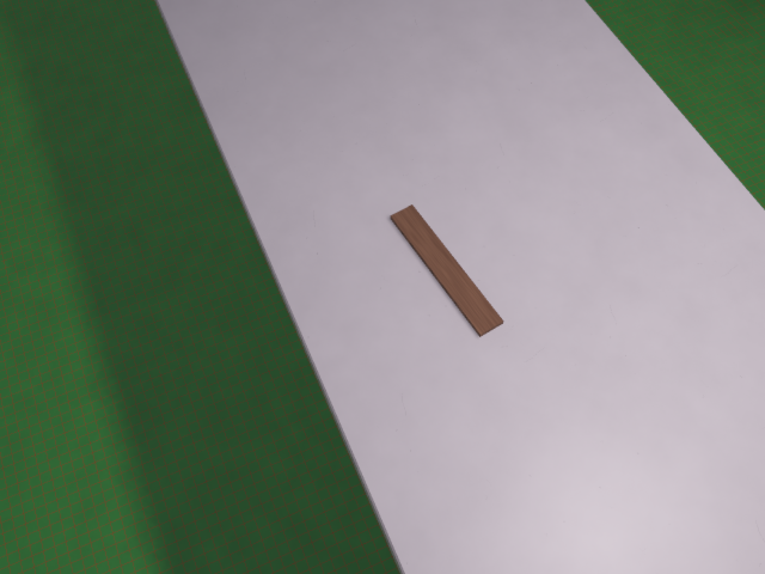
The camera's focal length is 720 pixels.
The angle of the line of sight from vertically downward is 29°.
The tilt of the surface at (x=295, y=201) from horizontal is 0°.
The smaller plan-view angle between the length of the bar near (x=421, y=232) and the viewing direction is 31°.
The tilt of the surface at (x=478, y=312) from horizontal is 0°.
